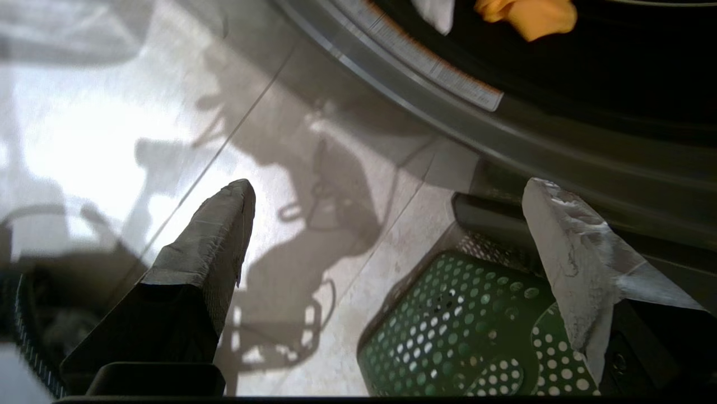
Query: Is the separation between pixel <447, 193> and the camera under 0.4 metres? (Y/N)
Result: N
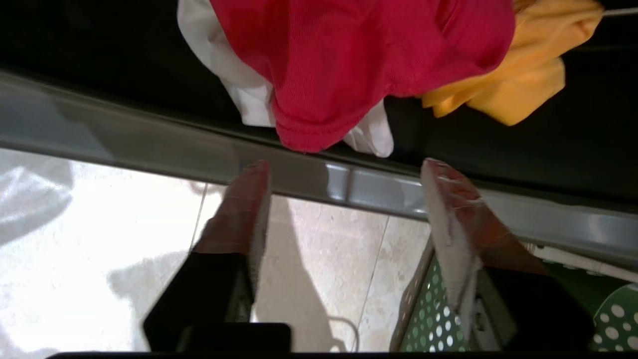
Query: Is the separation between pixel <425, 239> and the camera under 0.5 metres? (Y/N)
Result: N
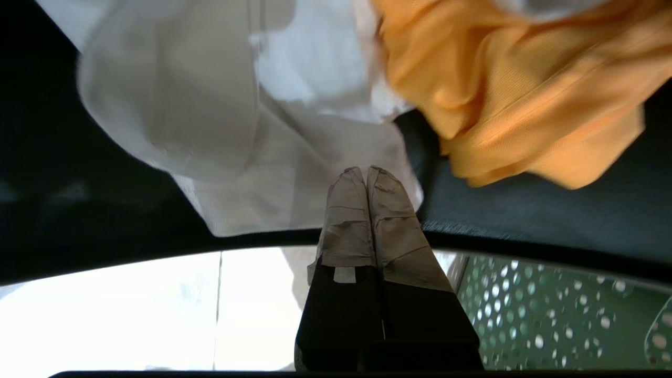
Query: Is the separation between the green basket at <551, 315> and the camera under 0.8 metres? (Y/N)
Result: Y
